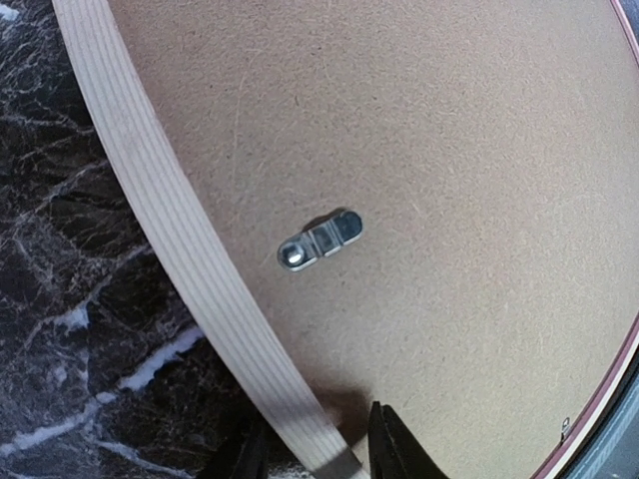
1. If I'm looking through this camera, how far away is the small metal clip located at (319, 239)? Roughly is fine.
9 centimetres
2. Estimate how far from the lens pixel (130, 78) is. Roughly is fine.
7 centimetres
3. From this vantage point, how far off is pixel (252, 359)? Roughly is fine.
8 centimetres
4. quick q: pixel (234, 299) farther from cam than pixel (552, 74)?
Nope
